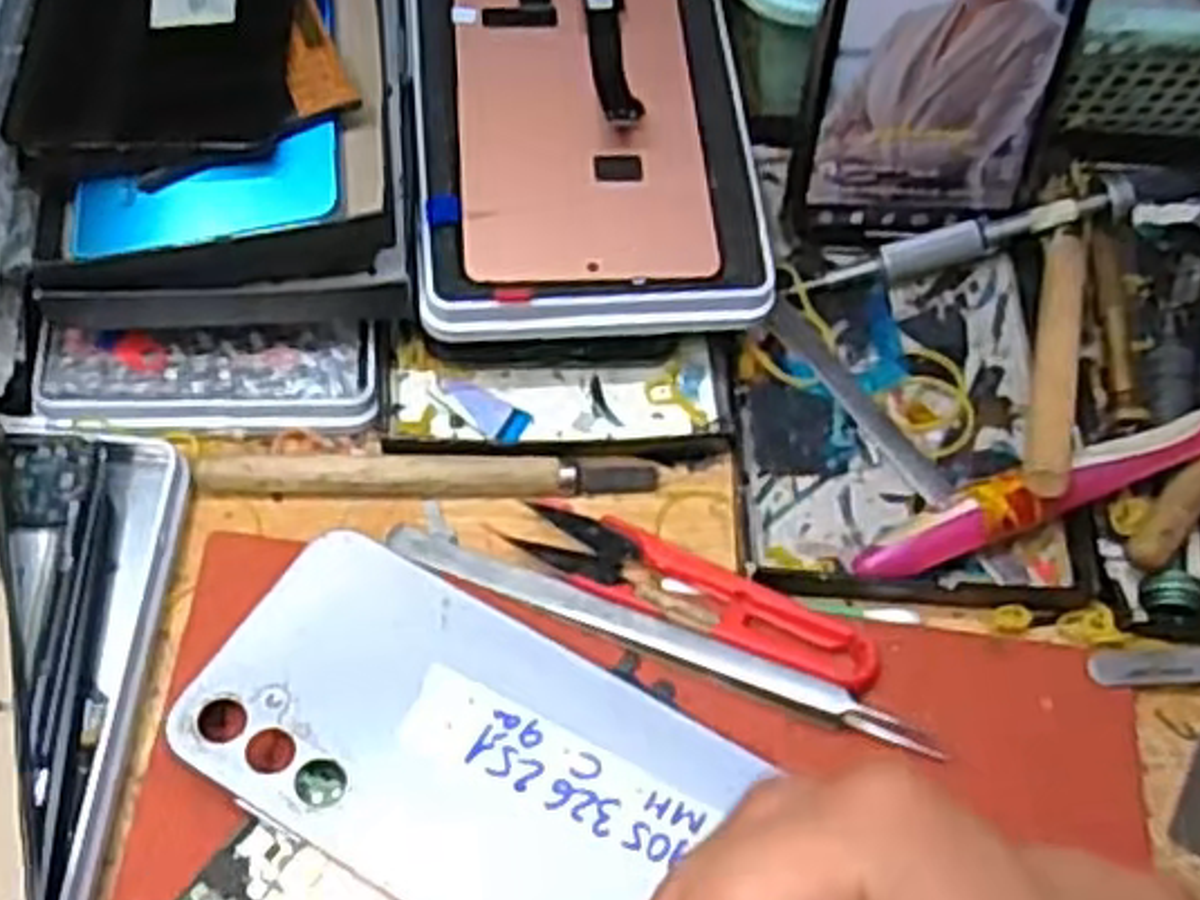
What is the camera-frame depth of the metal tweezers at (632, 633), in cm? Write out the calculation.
Opposite edges: (388, 533), (921, 736)
Real size across the view ≈ 15.2 cm
Size in the image = √((921 − 388)² + (736 − 533)²) = 570 px
Focal length ≈ 1310 px
Depth = focal length × real size / size in the image = 1310 × 15.2 / 570 = 34.9 cm
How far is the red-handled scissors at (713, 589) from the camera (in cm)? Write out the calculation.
Opposite edges: (534, 513), (878, 667)
Real size across the view ≈ 10.1 cm
Size in the image = √((878 − 534)² + (667 − 513)²) = 377 px
Depth = focal length × real size / size in the image = 1310 × 10.1 / 377 = 35.1 cm
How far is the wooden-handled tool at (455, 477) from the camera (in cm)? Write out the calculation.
Opposite edges: (193, 474), (662, 474)
Real size across the view ≈ 13.4 cm
Size in the image = 662 − 193 = 469 px
Depth = focal length × real size / size in the image = 1310 × 13.4 / 469 = 37.4 cm
